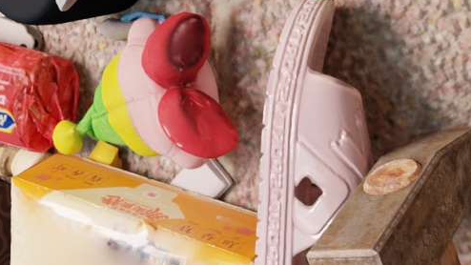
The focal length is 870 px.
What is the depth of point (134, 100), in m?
0.556
